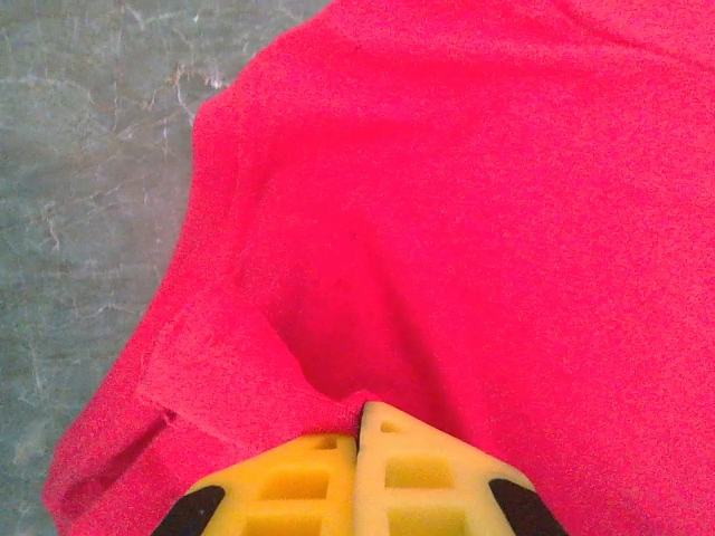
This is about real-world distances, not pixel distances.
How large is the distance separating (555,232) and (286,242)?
0.112m

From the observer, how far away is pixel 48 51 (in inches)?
8.02

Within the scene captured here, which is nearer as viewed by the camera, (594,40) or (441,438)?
(441,438)

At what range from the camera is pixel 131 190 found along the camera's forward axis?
20.0cm

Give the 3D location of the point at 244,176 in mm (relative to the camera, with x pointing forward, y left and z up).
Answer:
(190, 47, 40)

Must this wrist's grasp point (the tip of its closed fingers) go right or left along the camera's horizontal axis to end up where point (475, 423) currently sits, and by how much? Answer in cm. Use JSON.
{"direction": "right", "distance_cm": 4.9}

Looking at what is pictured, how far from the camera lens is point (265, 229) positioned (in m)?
0.187

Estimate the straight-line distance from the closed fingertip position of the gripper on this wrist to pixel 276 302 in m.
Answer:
0.099

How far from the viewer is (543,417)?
181 mm

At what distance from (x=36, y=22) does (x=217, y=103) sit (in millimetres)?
98

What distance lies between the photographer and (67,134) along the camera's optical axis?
0.203 meters

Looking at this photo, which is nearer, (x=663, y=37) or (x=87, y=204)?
(x=663, y=37)

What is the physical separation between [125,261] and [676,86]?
0.806 ft

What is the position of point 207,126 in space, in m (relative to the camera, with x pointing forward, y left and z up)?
(0.194, 0.064, 0.063)

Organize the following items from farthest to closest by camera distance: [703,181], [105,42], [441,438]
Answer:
[105,42] → [703,181] → [441,438]

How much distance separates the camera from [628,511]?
0.581 feet

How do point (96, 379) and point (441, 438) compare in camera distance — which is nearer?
point (441, 438)

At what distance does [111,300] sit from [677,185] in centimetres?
24.8

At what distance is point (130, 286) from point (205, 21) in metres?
0.125

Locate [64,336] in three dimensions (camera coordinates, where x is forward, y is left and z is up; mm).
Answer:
(203, 134, -31)

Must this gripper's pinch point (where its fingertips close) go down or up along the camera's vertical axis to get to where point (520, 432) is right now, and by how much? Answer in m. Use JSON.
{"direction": "down", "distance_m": 0.033}

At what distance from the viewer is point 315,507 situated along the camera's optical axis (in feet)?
0.197

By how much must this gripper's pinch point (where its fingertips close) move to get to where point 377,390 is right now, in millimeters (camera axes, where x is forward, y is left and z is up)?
(91, -9, -16)

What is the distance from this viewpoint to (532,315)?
18.2cm

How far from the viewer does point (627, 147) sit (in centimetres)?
17.8

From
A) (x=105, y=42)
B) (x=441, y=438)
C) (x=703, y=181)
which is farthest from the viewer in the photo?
(x=105, y=42)

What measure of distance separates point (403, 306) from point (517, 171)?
0.074m
